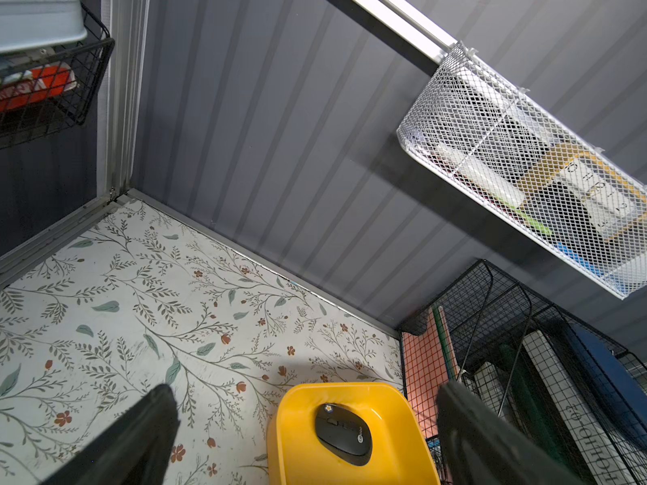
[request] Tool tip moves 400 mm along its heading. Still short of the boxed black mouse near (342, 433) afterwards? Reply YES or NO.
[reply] NO
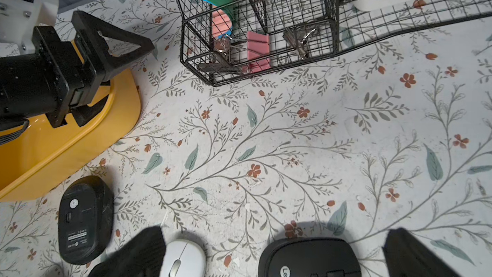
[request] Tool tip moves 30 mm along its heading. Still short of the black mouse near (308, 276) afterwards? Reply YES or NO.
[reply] YES
